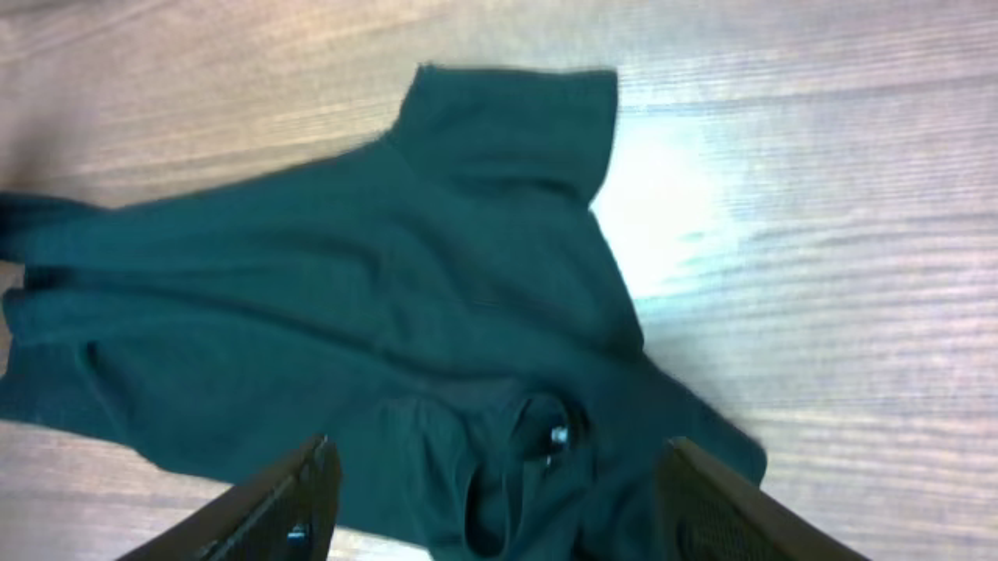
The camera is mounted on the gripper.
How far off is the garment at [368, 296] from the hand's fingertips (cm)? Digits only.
30.6
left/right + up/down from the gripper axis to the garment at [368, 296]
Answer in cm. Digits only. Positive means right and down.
(-9.7, 10.1)
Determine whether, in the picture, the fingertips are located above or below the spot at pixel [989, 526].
above
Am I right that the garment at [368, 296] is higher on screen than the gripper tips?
yes
